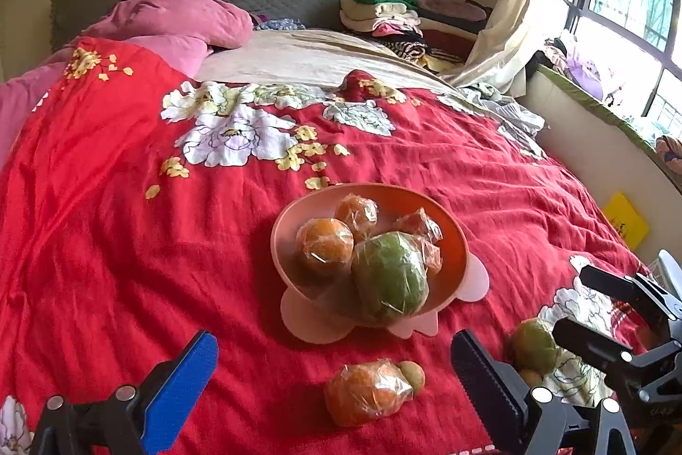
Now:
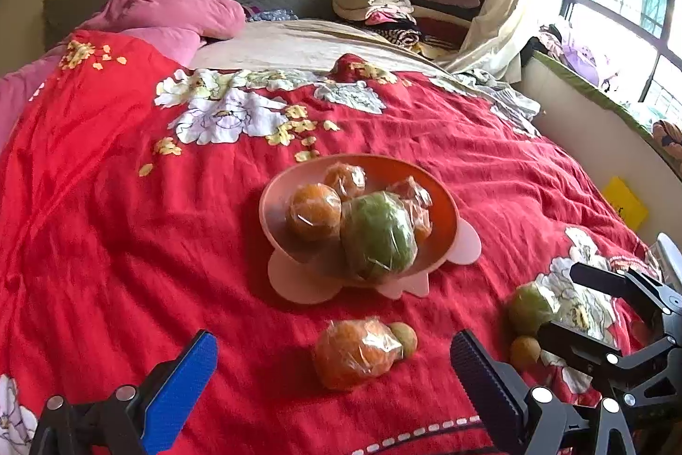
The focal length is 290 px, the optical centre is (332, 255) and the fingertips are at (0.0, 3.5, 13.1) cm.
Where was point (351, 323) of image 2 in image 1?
[365, 367]
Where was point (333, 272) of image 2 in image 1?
[346, 311]
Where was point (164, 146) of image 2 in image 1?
[171, 167]
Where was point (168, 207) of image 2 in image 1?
[176, 236]
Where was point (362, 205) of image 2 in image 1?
[376, 247]
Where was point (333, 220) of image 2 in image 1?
[345, 257]
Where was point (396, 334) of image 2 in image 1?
[406, 375]
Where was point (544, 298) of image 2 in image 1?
[547, 333]
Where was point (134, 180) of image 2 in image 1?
[140, 203]
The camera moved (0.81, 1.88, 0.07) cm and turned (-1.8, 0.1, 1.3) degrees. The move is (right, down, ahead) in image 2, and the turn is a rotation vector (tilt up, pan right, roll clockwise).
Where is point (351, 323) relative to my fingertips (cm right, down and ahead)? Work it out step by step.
In image 1: (365, 367)
Lens distortion: too large to triangulate
Depth by eye ~ 14.0 cm
Right of the camera = (x - centre x) * depth / focal length = (351 - 332) * 14.0 / 290 = 0.9 cm
Down from the camera = (y - centre y) * depth / focal length = (323 - 255) * 14.0 / 290 = 3.3 cm
From the fingertips = (right, down, depth) - fingertips = (0.9, 3.3, 14.0) - (0.0, 3.5, 13.1) = (0.9, -0.2, 0.9) cm
Between the fingers? maybe
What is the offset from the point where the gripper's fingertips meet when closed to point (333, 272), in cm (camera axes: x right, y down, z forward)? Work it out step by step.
In image 1: (346, 311)
Lens distortion: small
Without the rotation = (346, 311) rotated by (1.8, -0.1, -1.3) degrees = (347, 301)
Parallax in y = 301 - 272 = 29 px
Pixels from centre = 301 - 255 = 46 px
Depth = (focal length * move down - pixels from centre * move ahead) / parallax = (290 * 1.88 - 46 * 0.07) / 29 = (545.2 - 3.22) / 29 = 541.98 / 29 = 18.7 cm
Right of the camera = (x - centre x) * depth / focal length = (333 - 332) * 18.7 / 290 = 0.1 cm
Down from the camera = (y - centre y) * depth / focal length = (272 - 255) * 18.7 / 290 = 1.1 cm
From the fingertips = (right, down, depth) - fingertips = (0.1, 1.1, 18.7) - (0.0, 3.5, 13.1) = (0.1, -2.4, 5.6) cm
Between the fingers? no
